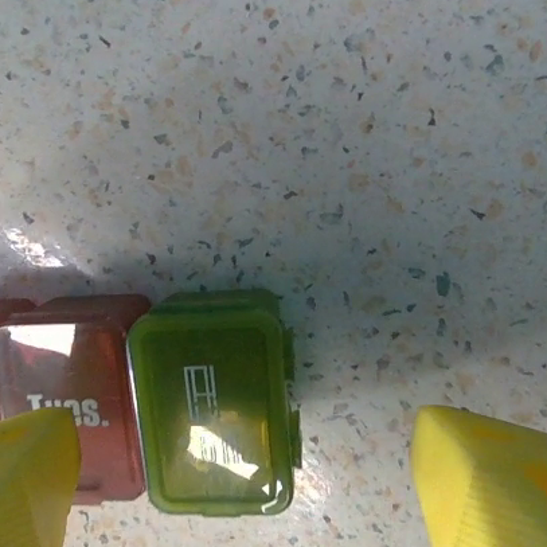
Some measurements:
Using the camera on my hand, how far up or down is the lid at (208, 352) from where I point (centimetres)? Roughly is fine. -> Estimate: 1 cm up.
